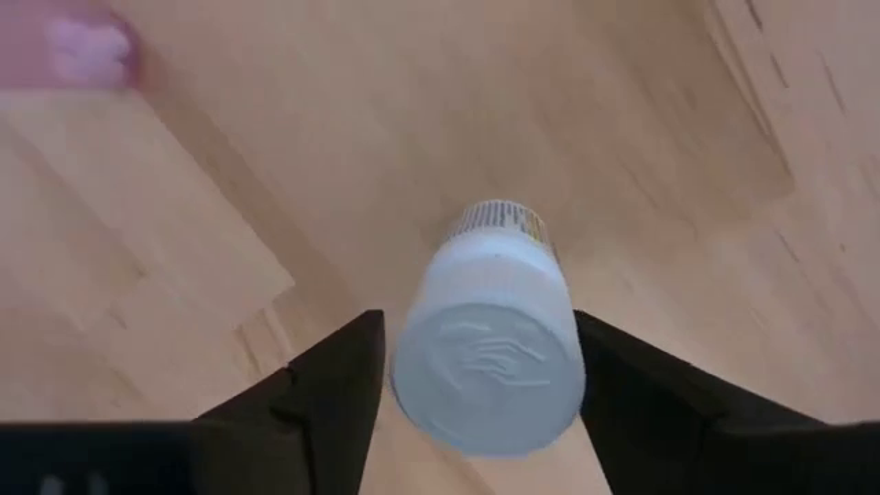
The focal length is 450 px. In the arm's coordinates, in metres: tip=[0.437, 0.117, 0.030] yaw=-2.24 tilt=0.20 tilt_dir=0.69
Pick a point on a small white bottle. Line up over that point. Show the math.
Small white bottle: at (487, 365)
Where the gripper would land: (478, 327)
Gap right in the image ≈ 0.005 m
Gap up in the image ≈ 0.009 m (as if seen from straight overhead; perspective puts the point's pixel below the landing spot)
Image right, in the arm's axes = (cos(yaw), sin(yaw)) = (cos(-2.24), sin(-2.24)) = (-0.620, -0.784)
Image up, in the arm's axes = (-sin(yaw), cos(yaw)) = (0.784, -0.620)
Move = gap right * image right + gap up * image up = 0.005 * (-0.620, -0.784) + 0.009 * (0.784, -0.620) = (0.004, -0.009) m
Target = tip + move = (0.437, 0.117) + (0.004, -0.009) = (0.441, 0.108) m
Length of the move = sqrt(0.004^2 + (-0.009)^2) = 0.010 m
Lined up before the move (within 0.02 m)? 0.010 < 0.02, so yes
